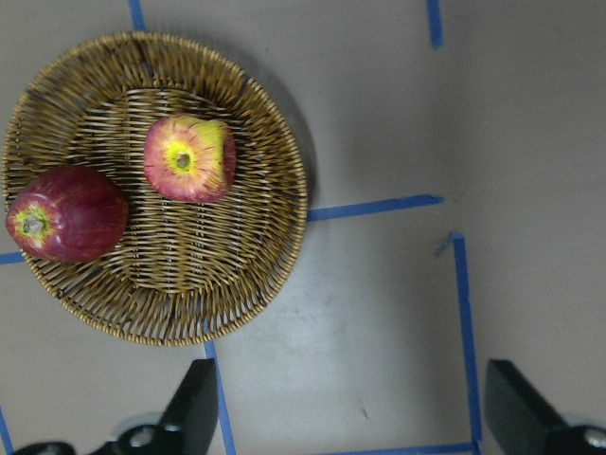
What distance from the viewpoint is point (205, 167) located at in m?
0.313

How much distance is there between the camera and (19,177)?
36.7 centimetres

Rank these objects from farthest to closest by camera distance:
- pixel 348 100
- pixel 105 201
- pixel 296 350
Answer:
1. pixel 296 350
2. pixel 348 100
3. pixel 105 201

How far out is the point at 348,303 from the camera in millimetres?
405

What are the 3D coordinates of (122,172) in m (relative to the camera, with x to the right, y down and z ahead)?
(-0.165, -0.048, 0.386)

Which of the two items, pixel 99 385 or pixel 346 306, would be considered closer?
pixel 346 306

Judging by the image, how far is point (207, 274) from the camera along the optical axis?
40.0 centimetres

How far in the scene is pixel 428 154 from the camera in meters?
0.371

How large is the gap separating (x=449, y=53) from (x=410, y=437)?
351mm

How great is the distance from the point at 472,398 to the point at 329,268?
0.185 m

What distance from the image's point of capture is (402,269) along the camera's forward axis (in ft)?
1.293

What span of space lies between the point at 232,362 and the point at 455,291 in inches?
8.65

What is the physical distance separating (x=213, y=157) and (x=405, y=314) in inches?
8.69

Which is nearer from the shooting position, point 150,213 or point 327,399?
point 150,213

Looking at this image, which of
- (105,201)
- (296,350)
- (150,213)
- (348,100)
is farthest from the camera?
(296,350)

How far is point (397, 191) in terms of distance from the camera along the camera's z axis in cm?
37.9

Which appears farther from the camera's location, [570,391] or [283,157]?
[570,391]

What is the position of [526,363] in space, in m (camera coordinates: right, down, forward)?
(0.198, 0.125, 0.405)

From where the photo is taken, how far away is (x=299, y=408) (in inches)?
16.96

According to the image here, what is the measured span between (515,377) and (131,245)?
355 mm

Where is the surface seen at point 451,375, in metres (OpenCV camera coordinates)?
(0.131, 0.139, 0.413)

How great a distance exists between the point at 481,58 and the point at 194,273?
0.992 feet

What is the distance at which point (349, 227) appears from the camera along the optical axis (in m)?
0.389
